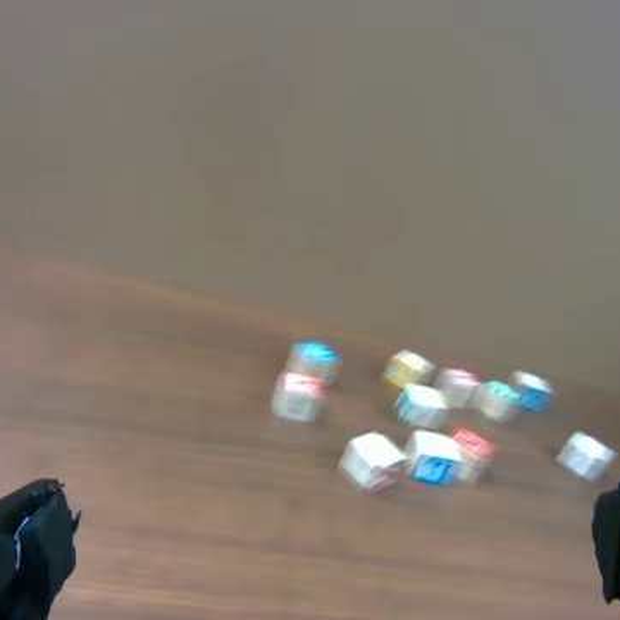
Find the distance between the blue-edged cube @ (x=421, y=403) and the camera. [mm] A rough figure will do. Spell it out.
Five hundred twenty-nine millimetres

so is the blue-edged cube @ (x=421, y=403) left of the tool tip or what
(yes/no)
No

